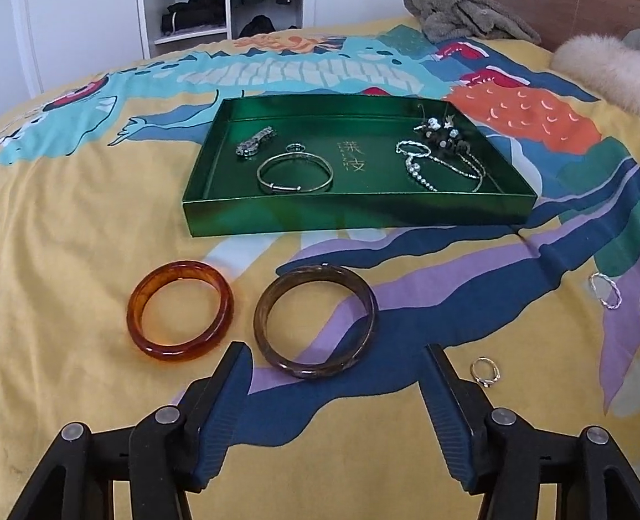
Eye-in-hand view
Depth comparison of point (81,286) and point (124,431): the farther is point (81,286).
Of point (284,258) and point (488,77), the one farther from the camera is point (488,77).
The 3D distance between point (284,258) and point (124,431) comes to 176 millimetres.
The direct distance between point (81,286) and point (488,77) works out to 671 millimetres.
